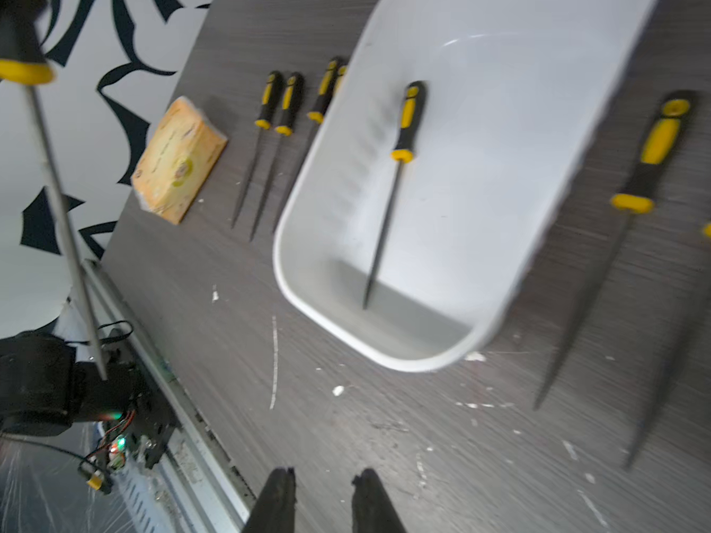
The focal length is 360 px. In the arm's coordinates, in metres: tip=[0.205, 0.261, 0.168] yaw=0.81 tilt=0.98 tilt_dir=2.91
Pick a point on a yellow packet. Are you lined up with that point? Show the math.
Yellow packet: pixel (187, 143)
Spot straight below the gripper: (486, 447)
Error right in the image: about -0.288 m
Error up in the image: about 0.302 m
Image right, in the arm's axes = (cos(yaw), sin(yaw)) = (cos(0.81), sin(0.81)) = (0.689, 0.724)
Image up, in the arm's axes = (-sin(yaw), cos(yaw)) = (-0.724, 0.689)
Move = error right * image right + error up * image up = -0.288 * (0.689, 0.724) + 0.302 * (-0.724, 0.689) = (-0.417, 0.000) m
New position = tip + move = (0.205, 0.261) + (-0.417, 0.000) = (-0.212, 0.261) m
Length of the move = sqrt((-0.417)^2 + 0.000^2) = 0.417 m
Lined up (within 0.02 m)? 0.417 >= 0.02, so no
